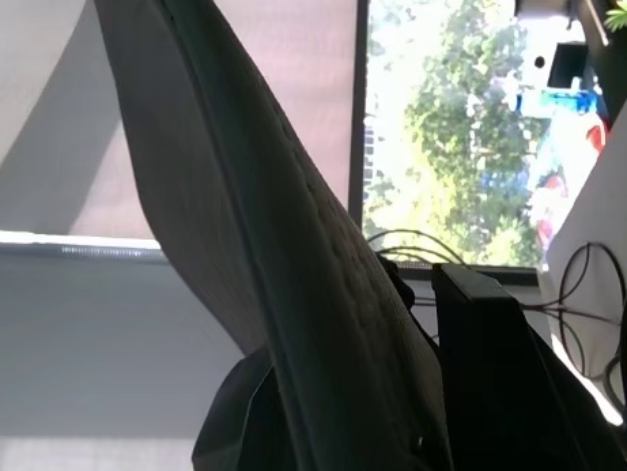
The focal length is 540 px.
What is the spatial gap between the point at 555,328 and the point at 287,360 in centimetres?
78.7

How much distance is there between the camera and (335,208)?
0.246 feet

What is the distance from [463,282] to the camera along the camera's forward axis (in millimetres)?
86

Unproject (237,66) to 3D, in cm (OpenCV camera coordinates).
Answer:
(-1.1, -2.4, 7.6)

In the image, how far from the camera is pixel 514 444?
0.210ft

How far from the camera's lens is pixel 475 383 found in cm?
7.2

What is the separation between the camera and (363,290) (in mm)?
70

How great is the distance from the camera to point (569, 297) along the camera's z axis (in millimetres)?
722

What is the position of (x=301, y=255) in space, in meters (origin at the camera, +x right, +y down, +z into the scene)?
(-0.001, 0.002, 0.064)

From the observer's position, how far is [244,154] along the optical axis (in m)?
0.069

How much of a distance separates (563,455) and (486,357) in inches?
0.61

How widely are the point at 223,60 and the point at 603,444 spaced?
71 millimetres

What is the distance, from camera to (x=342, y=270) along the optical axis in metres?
0.065

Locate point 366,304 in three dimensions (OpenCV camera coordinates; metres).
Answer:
(0.007, 0.009, 0.068)

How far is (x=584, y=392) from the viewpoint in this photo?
2.69 inches
